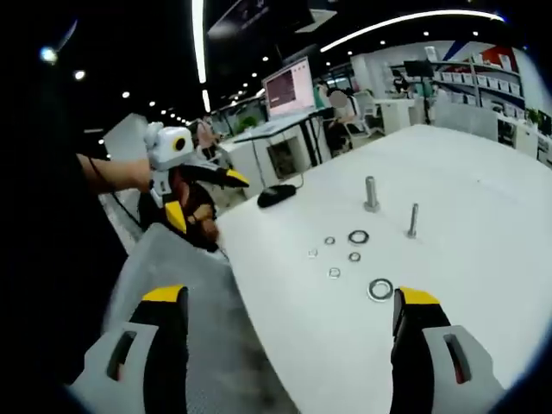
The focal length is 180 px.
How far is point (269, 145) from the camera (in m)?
1.892
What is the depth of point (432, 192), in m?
0.301
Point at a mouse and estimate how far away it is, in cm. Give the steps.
Pixel: (272, 194)
Opposite edges: (257, 201), (294, 186)
Apparent size = √((294 − 257)² + (201 − 186)²) = 40 px
True size ≈ 10.5 cm
Depth = focal length × true size / apparent size = 180 × 10.5 / 40 = 47.2 cm
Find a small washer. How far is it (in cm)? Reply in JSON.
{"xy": [374, 282], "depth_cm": 20.7}
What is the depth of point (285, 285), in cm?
25.3
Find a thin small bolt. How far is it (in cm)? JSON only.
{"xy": [371, 204], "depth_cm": 31.5}
